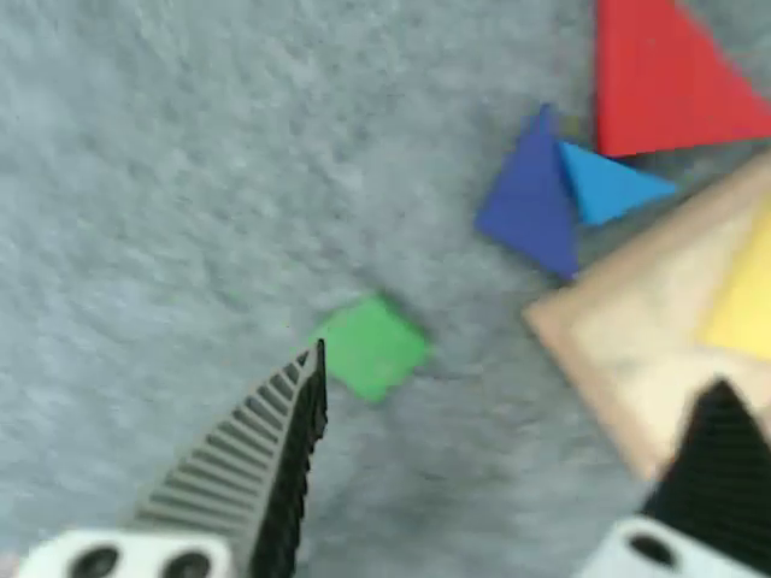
gripper opening for the green square (cm) ... 3.9
the big red triangle at pixel (663, 78) depth (cm) ... 18.6
direct distance the green square at pixel (371, 347)–the little light blue triangle at pixel (608, 186) (cm) ... 10.6
